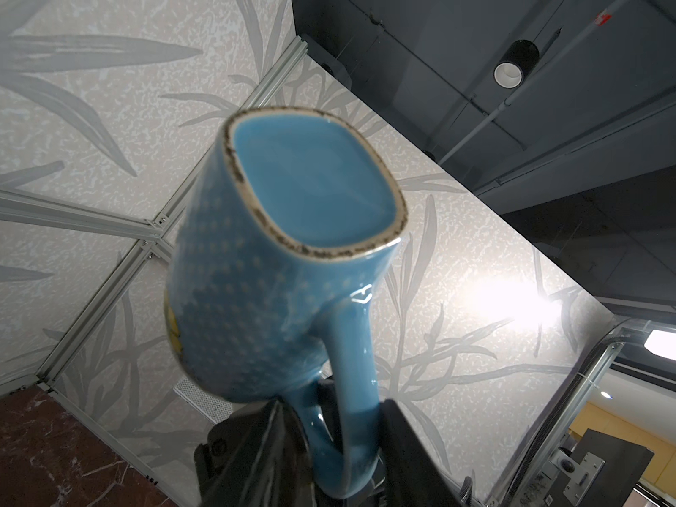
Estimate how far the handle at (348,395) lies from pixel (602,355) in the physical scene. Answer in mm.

About 915 mm.

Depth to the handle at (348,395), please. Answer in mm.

About 79 mm.

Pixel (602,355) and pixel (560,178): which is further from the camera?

Pixel (560,178).

